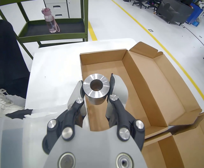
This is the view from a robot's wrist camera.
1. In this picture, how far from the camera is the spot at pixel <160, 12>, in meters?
2.355 m
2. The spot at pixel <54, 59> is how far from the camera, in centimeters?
37.3 cm
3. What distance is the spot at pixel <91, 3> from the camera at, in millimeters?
2451 mm
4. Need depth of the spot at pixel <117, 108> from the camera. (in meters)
0.077 m
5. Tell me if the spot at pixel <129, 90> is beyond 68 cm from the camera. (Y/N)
N
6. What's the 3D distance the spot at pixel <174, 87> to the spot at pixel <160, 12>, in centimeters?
355.2 cm
